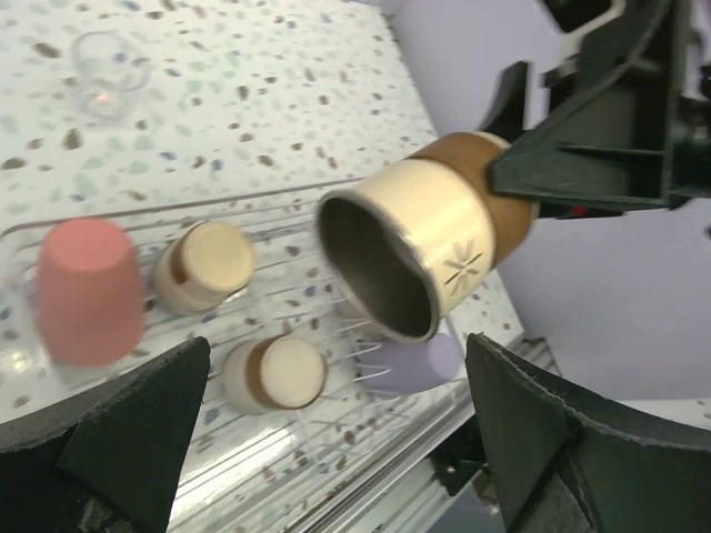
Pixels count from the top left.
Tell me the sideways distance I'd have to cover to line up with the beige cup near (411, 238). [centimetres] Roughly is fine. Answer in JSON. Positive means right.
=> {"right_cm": 3}
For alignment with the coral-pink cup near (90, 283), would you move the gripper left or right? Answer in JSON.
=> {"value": "left"}
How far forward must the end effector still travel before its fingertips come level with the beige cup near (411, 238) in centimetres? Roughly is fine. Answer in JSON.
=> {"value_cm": 4}
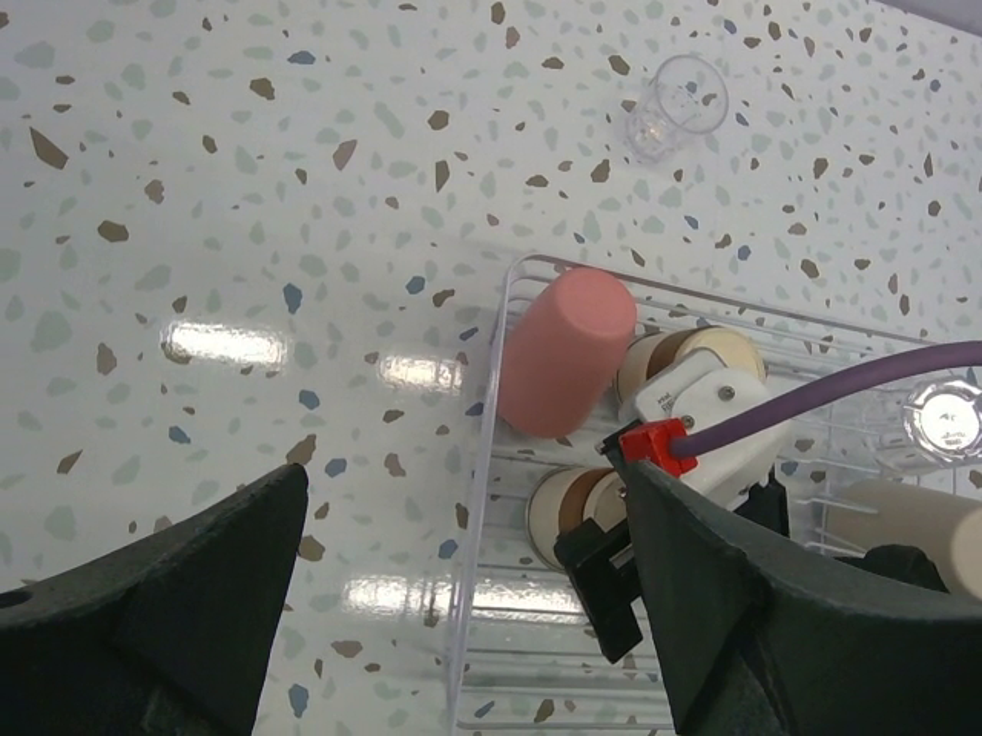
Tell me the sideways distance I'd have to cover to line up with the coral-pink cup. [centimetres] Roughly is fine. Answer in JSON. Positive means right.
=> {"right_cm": 5}
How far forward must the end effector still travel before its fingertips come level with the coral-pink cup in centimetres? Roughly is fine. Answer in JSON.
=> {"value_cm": 16}
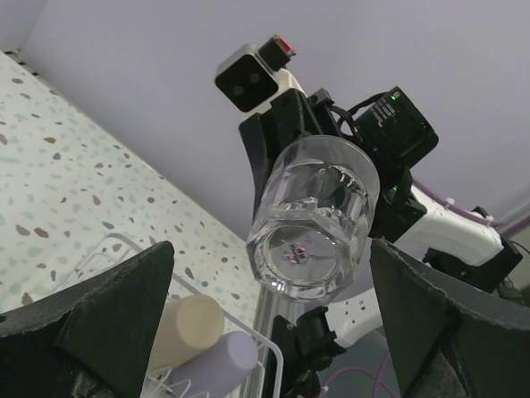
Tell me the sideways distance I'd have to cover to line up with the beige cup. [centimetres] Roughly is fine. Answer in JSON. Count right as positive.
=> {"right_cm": -10}
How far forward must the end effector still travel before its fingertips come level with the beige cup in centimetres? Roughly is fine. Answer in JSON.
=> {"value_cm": 6}
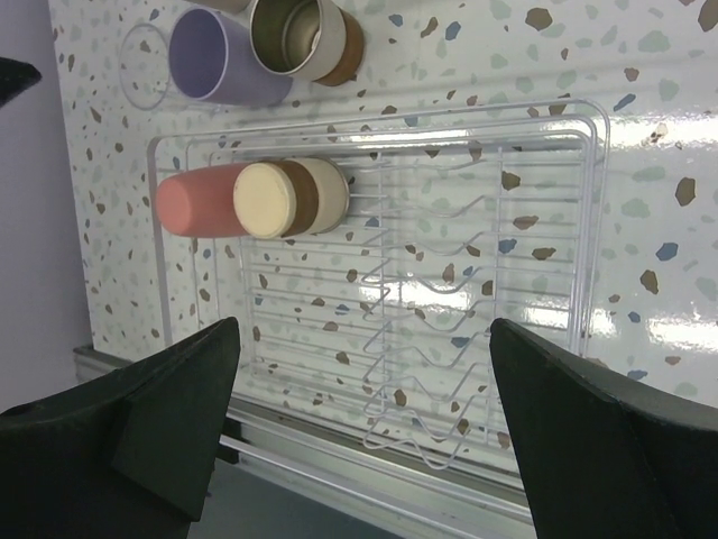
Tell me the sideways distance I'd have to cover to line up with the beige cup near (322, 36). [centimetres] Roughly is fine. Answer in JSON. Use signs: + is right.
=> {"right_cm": -4}
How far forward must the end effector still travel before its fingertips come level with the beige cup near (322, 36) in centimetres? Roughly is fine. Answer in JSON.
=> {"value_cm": 29}
